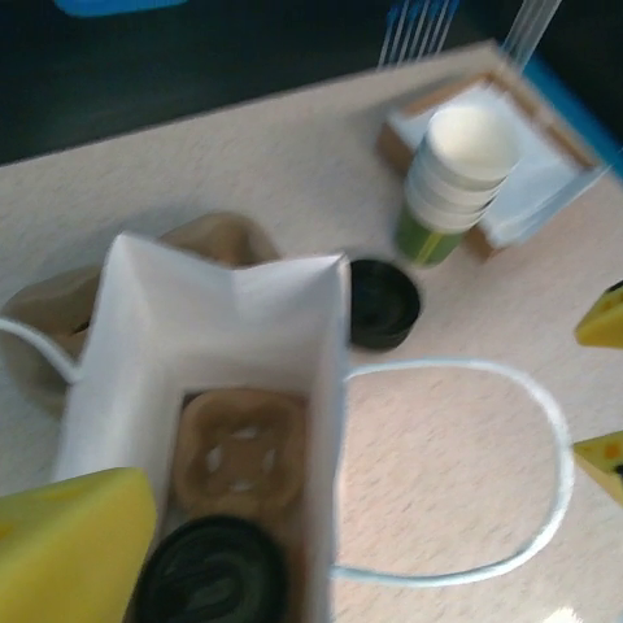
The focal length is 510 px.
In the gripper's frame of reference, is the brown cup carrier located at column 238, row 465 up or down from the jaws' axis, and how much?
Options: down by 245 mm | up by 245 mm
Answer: down by 245 mm
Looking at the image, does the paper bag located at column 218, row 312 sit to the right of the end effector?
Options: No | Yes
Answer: No
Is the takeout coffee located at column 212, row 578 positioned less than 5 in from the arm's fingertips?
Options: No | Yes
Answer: No
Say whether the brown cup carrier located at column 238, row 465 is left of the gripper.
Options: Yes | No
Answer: Yes
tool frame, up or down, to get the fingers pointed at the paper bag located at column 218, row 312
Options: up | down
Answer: down
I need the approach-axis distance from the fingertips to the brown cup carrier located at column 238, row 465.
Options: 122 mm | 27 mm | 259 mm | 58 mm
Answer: 259 mm
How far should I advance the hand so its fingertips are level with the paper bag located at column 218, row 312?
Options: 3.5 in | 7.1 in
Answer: 7.1 in
